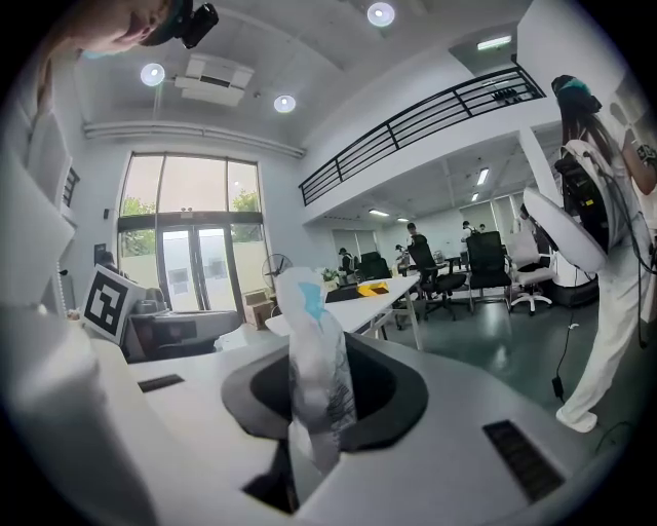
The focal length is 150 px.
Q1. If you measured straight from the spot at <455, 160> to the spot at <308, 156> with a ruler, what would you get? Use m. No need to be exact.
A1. 3.9 m or so.

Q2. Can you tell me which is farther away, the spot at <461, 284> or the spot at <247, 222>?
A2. That would be the spot at <247, 222>.

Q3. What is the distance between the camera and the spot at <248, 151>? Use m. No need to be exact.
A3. The camera is 3.7 m from the spot at <248, 151>.

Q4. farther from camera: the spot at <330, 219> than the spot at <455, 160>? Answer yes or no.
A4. yes

